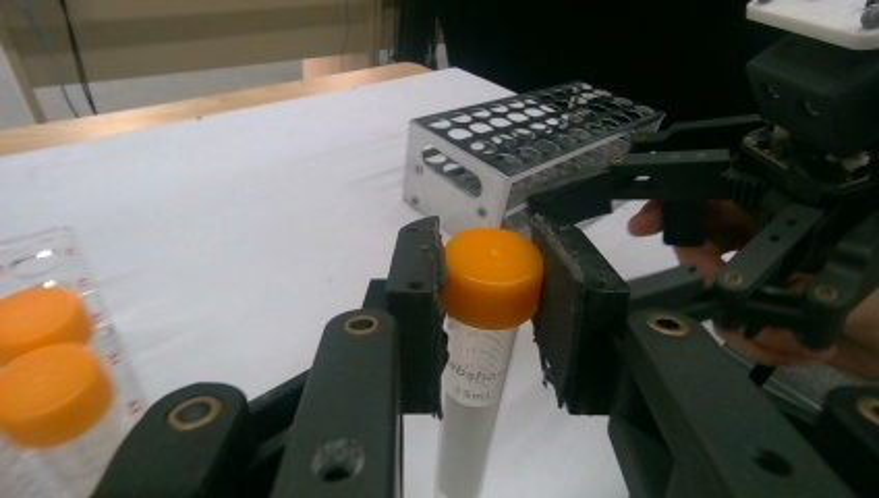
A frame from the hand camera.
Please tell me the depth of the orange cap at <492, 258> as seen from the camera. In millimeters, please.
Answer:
Looks like 99 mm.
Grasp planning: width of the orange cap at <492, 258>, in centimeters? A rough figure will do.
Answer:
I'd estimate 2 cm.
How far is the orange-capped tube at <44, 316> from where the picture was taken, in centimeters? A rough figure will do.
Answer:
Roughly 11 cm.
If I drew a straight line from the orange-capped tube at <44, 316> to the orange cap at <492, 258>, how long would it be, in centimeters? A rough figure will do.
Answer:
11 cm or so.
